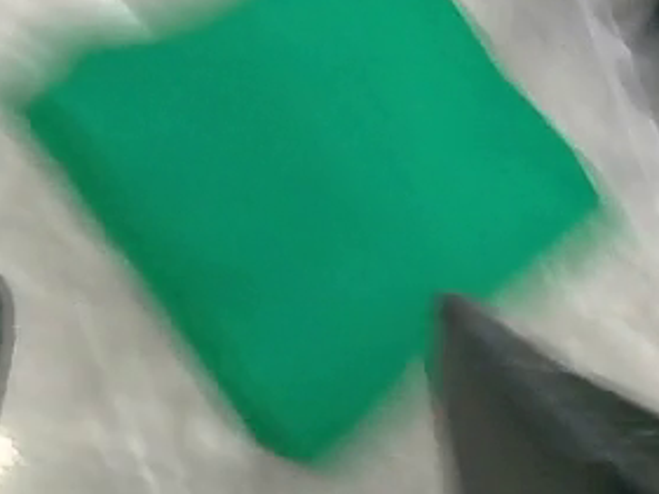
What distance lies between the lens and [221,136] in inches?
15.77

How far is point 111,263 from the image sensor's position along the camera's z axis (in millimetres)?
396

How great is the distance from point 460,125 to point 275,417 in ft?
0.554

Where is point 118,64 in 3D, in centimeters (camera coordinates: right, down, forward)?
(-9.4, -8.2, 40.0)

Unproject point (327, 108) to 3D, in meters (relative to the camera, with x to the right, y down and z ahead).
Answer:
(-0.002, -0.064, 0.425)

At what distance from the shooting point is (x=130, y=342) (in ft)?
1.280

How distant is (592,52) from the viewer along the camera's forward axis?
1.635 feet

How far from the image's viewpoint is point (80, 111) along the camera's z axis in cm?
38.3

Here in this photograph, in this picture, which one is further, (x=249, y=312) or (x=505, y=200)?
(x=505, y=200)

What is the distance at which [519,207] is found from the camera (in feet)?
1.476

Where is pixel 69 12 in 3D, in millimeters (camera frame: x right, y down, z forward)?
(-124, -111, 423)

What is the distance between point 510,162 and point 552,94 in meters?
0.056

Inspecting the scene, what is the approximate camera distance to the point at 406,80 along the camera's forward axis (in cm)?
44.3

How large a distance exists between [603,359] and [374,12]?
198 mm

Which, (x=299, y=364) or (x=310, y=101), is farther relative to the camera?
(x=310, y=101)

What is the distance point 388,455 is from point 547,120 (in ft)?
0.605

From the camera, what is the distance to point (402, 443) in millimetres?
412

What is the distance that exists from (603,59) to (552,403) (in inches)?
17.07

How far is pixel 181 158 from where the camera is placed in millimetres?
392

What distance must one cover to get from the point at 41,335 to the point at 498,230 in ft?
0.707
